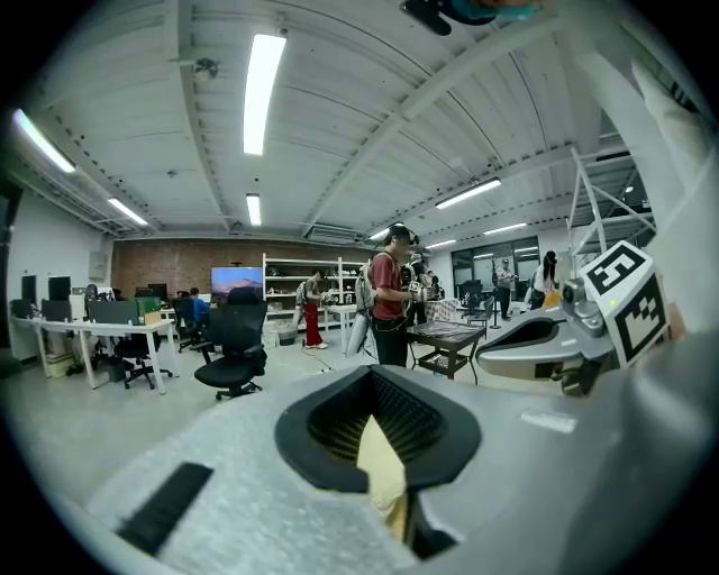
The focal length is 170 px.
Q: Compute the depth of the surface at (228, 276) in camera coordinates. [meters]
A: 3.434 m
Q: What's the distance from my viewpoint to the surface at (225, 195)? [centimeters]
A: 246.3 cm
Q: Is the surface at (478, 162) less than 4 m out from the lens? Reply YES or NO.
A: YES
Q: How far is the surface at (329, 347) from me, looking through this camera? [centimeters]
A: 308.4 cm
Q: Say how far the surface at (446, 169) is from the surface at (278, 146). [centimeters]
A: 247.2 cm
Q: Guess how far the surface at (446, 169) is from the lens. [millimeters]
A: 2241 mm
